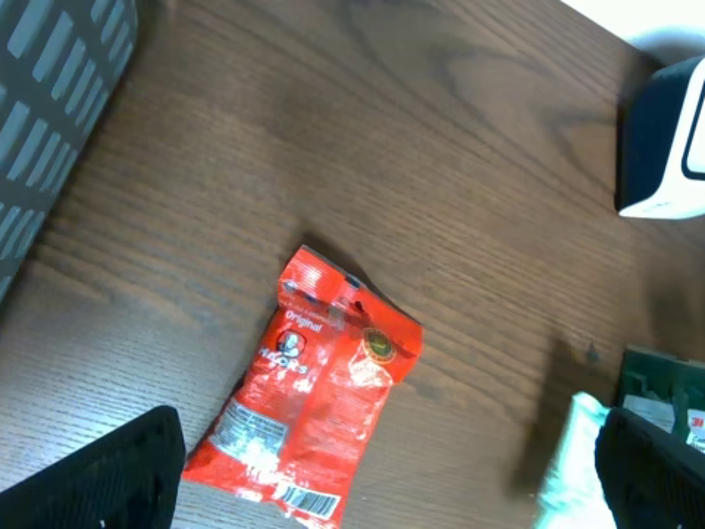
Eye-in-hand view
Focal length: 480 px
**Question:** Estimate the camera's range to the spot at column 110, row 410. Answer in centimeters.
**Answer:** About 31.0 cm from the camera.

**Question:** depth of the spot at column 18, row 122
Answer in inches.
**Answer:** 7.0 in.

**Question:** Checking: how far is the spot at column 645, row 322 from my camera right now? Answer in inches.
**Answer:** About 16.2 in from the camera.

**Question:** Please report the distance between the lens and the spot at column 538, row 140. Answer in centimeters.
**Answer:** Maybe 38.8 cm.

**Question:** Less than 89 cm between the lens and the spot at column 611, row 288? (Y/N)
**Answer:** Y.

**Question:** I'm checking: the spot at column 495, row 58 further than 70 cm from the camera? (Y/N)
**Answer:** N.

